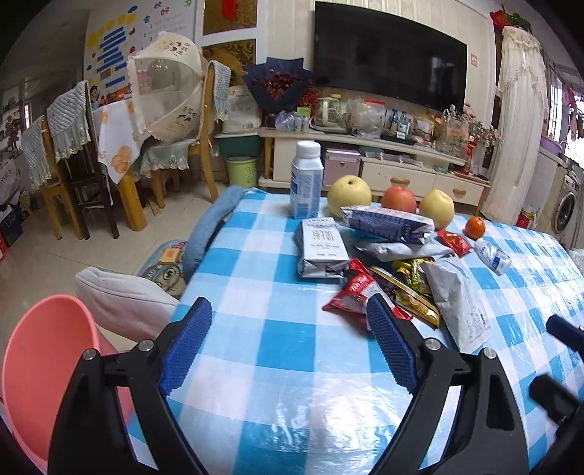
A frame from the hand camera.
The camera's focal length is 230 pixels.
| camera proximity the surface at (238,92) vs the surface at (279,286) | the surface at (279,286) |
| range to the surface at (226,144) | 137.5 cm |
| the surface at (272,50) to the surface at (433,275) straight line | 165.7 cm |
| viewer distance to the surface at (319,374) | 17.9 cm |
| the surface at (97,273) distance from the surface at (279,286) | 27.2 cm |
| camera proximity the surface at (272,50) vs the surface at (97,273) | the surface at (97,273) |
